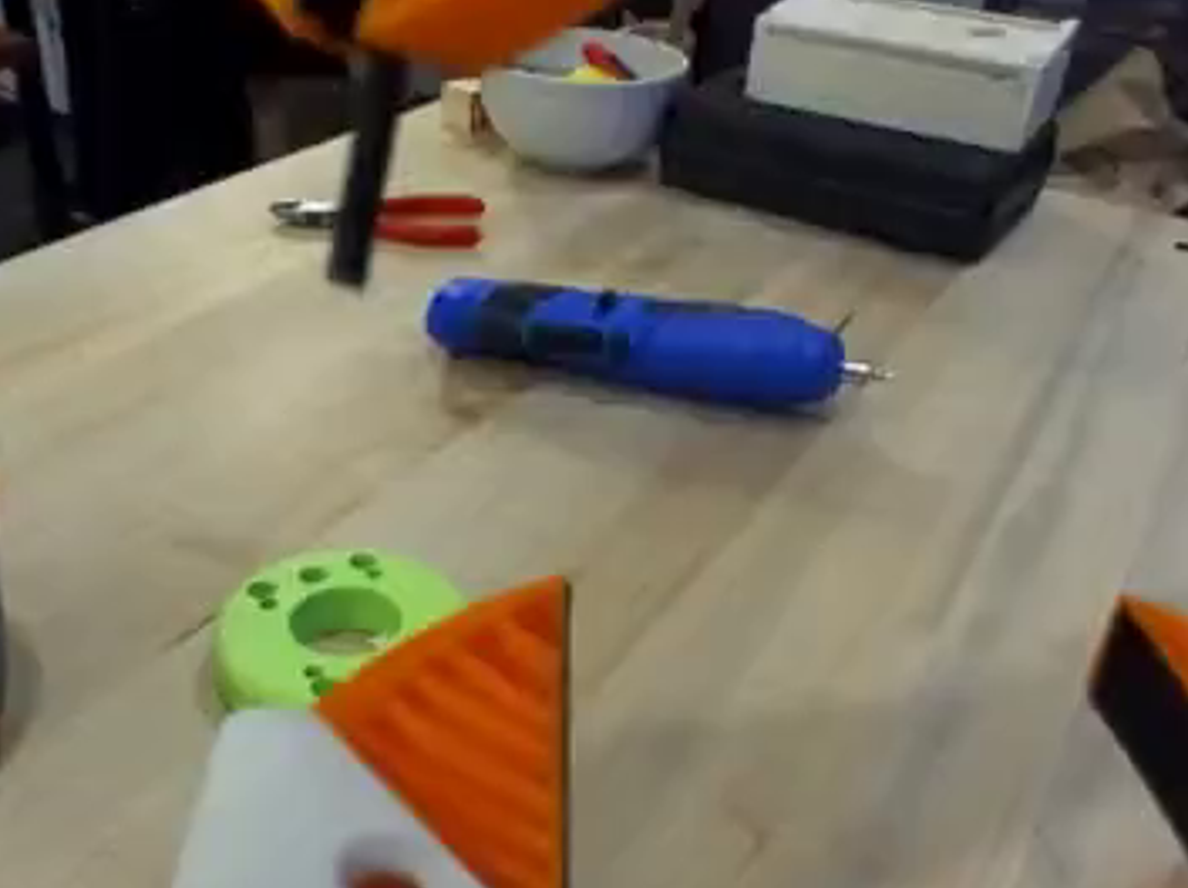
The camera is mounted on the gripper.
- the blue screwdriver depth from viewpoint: 58 cm
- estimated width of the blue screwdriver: 4 cm
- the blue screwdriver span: 24 cm
